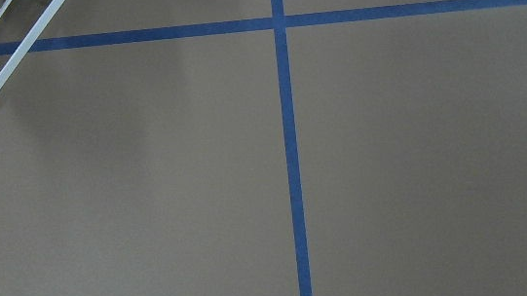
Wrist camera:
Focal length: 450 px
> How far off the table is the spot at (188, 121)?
0.000 m
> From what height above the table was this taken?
0.373 m
